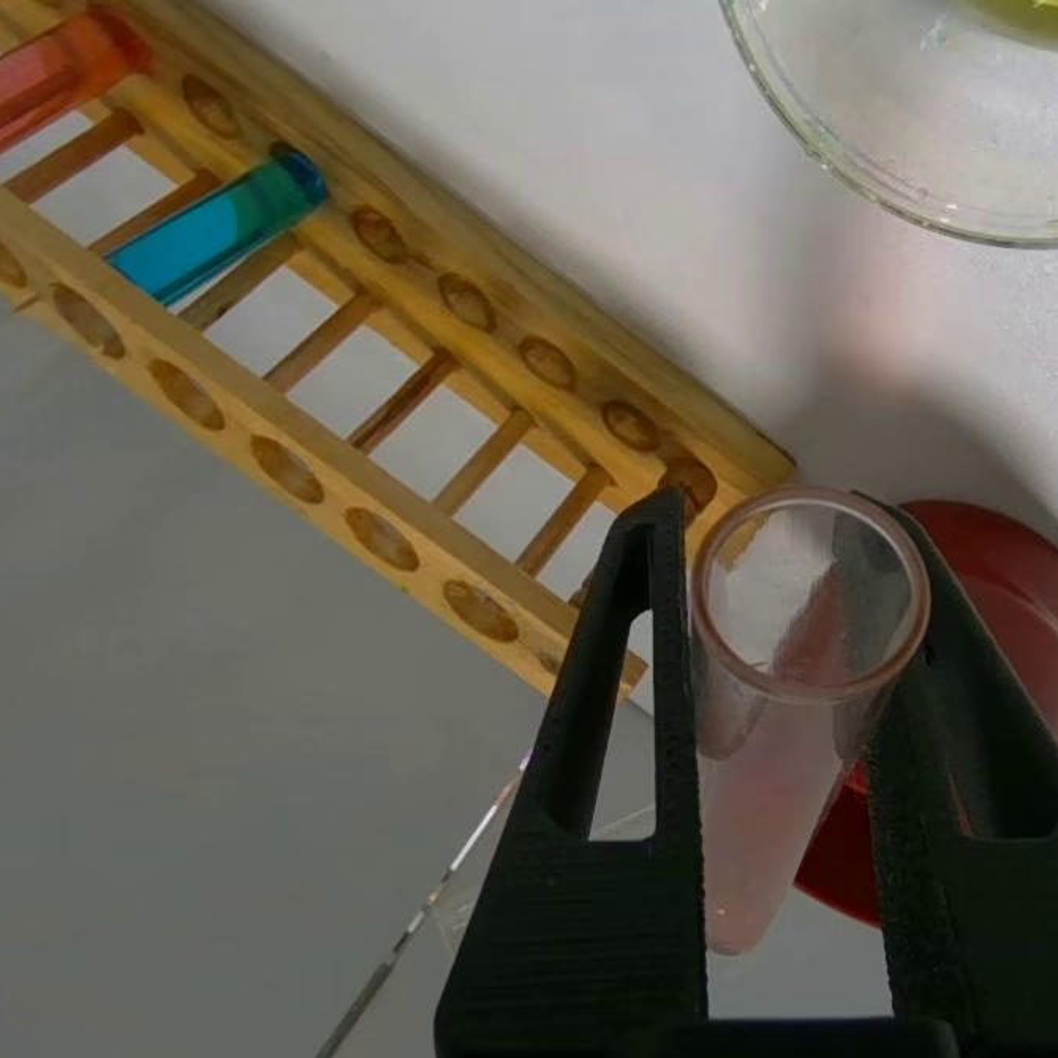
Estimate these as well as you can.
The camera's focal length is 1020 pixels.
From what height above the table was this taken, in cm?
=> Roughly 17.7 cm
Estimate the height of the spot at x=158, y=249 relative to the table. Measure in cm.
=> Roughly 6.1 cm
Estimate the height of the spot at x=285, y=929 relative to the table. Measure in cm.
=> Roughly 16.0 cm
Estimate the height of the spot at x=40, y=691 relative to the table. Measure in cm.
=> Roughly 14.1 cm
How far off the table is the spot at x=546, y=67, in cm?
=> Roughly 0.0 cm
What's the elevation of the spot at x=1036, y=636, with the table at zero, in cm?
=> Roughly 3.0 cm
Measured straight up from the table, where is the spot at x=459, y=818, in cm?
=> Roughly 8.9 cm
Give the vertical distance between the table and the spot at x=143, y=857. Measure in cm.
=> Roughly 16.7 cm
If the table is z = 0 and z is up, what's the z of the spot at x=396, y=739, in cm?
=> Roughly 7.8 cm
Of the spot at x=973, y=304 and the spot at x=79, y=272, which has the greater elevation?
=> The spot at x=79, y=272
